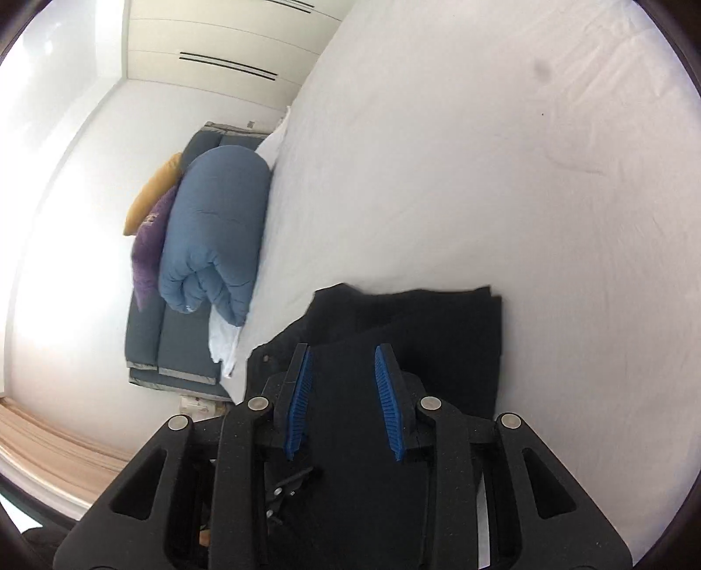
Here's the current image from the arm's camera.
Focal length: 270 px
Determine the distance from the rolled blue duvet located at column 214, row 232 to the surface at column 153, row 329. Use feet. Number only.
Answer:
4
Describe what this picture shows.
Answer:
A gripper with blue-lined fingers is held over a black cloth on a white surface, with a grey seat holding cushions and rolled blue bedding in the background.
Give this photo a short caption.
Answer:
Gripper above black cloth on white surface
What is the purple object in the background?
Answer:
It looks like a purple cushion.
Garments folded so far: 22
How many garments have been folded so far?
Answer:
22 garments
